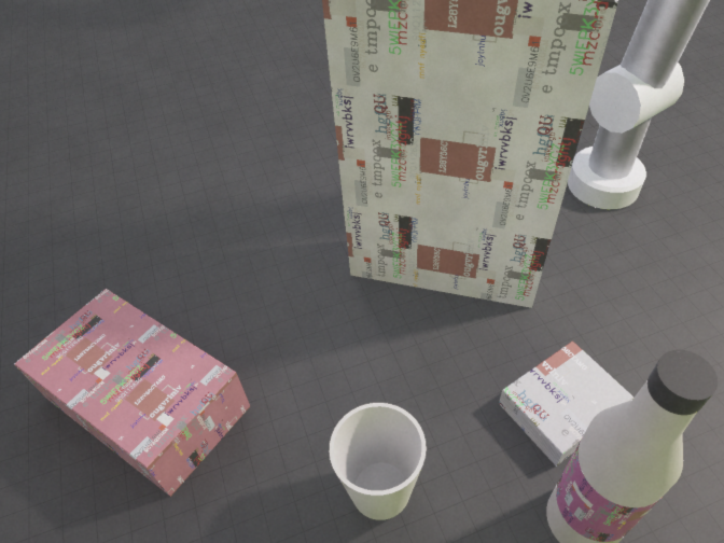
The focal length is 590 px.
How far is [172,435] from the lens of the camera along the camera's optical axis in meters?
0.48

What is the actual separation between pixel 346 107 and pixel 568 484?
0.34 m

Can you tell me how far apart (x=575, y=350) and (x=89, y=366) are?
437 millimetres

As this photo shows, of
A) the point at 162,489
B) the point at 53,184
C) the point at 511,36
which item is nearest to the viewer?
the point at 511,36

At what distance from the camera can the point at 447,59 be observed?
431 millimetres

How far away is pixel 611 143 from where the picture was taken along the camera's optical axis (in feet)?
2.15

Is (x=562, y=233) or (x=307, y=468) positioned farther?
(x=562, y=233)

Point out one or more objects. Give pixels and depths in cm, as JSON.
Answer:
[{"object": "bottle", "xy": [630, 454], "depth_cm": 34.5}, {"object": "cup", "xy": [378, 458], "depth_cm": 51.1}, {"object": "box", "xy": [561, 400], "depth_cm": 51.8}]

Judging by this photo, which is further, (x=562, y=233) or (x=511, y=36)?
(x=562, y=233)

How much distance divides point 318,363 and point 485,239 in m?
0.20

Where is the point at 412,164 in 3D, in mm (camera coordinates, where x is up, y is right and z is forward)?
(93, 44, 515)

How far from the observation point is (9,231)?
73.1 centimetres

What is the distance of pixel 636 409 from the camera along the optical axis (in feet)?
1.09

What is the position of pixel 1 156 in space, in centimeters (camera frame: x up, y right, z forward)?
(15.5, -48.6, 82.5)

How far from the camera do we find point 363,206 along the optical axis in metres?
0.57

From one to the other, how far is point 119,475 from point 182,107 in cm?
55.1

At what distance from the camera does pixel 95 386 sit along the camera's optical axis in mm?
513

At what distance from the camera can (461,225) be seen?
55.4 cm
